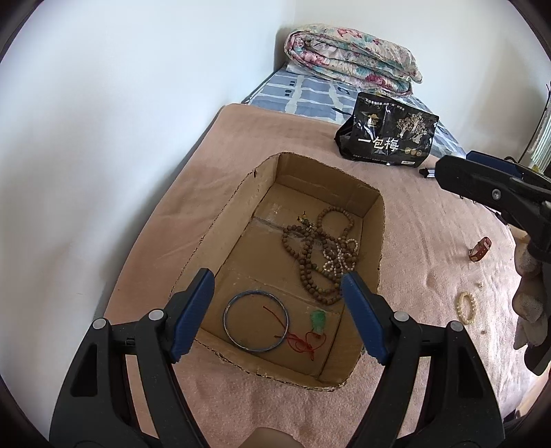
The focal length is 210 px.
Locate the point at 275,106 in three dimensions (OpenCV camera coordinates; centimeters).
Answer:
(-0.2, -33.5, 58.5)

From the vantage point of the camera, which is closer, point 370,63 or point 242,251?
point 242,251

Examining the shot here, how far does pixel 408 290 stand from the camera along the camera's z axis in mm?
247

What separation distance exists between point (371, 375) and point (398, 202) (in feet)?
0.993

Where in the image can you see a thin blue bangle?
(256,320)

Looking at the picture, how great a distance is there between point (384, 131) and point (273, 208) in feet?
0.959

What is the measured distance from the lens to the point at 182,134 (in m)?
0.349

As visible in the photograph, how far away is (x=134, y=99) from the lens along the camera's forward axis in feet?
0.667

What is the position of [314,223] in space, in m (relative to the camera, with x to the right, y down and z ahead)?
(0.055, 0.008, 0.295)

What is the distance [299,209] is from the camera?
12.09 inches

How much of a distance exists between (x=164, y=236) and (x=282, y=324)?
189 millimetres

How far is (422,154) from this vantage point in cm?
41.0

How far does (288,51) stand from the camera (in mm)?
801

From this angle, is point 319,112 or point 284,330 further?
point 319,112

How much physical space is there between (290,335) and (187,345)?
0.162m

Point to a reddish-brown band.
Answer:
(480, 248)

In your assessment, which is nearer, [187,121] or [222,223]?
[222,223]

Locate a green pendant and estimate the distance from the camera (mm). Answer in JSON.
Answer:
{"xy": [318, 322], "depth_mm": 210}

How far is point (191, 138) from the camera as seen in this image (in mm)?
386

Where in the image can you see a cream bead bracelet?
(466, 307)

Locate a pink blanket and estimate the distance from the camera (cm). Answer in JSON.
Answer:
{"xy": [430, 241], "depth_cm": 30.5}

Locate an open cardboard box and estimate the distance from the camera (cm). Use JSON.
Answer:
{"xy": [227, 210], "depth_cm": 22.9}

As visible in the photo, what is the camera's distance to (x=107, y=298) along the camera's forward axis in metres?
0.215
